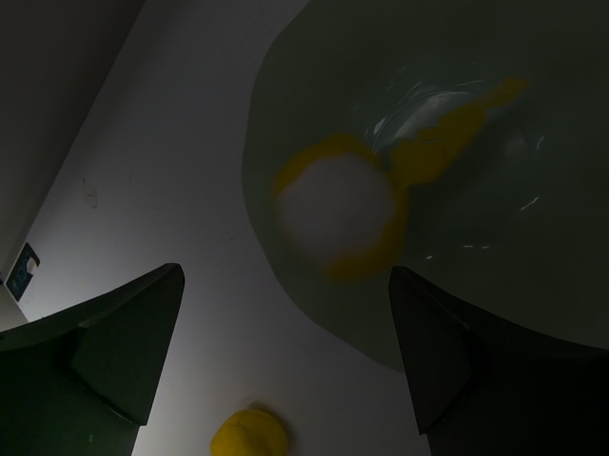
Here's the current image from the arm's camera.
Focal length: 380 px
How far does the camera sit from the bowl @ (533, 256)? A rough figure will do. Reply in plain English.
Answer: It's about 224 millimeters away.
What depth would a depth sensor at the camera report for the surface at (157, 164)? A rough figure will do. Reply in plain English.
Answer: Approximately 342 millimeters.
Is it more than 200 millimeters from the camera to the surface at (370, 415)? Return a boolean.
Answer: True
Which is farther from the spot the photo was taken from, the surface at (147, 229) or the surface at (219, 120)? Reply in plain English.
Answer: The more distant is the surface at (147, 229).
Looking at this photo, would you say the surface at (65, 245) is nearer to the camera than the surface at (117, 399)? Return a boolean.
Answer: False
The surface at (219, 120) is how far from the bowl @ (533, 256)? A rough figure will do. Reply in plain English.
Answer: 244 millimeters
